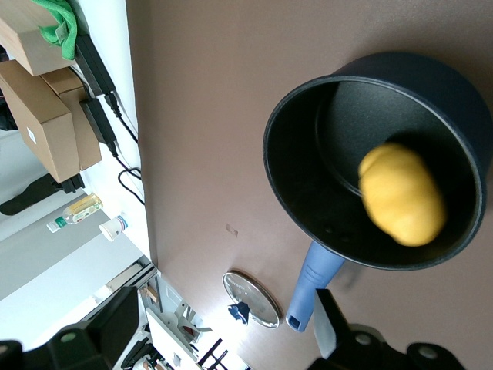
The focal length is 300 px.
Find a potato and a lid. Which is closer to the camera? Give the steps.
Potato: pixel (403, 200), depth ≈ 23.9 cm
Lid: pixel (242, 288), depth ≈ 69.5 cm
Compare the depths: 23.9 < 69.5
Closer: potato
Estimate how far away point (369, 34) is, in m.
0.244
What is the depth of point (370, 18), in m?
0.238
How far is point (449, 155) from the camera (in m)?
0.249
